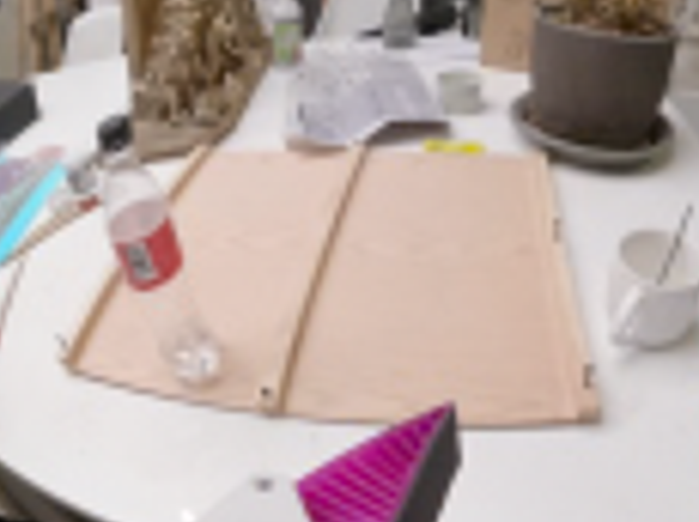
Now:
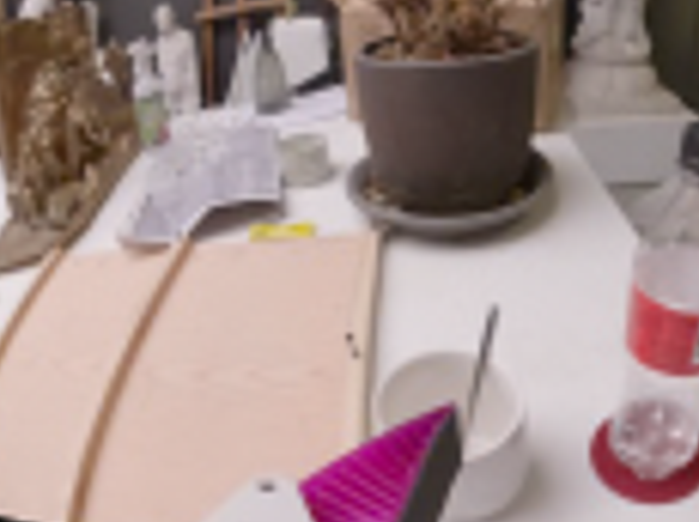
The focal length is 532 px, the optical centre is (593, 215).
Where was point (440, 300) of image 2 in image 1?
[603, 210]
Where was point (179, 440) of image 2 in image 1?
[405, 296]
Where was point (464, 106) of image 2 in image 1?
[630, 71]
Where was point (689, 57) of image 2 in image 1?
out of view
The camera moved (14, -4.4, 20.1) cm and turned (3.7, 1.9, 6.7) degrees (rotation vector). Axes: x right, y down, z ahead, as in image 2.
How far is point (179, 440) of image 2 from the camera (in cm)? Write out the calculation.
In image 1: (405, 296)
Lens distortion: too large to triangulate
Depth by eye ≈ 29.5 cm
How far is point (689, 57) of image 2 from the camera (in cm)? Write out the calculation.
In image 1: out of view, so can't triangulate
Depth by eye ≈ 328.6 cm
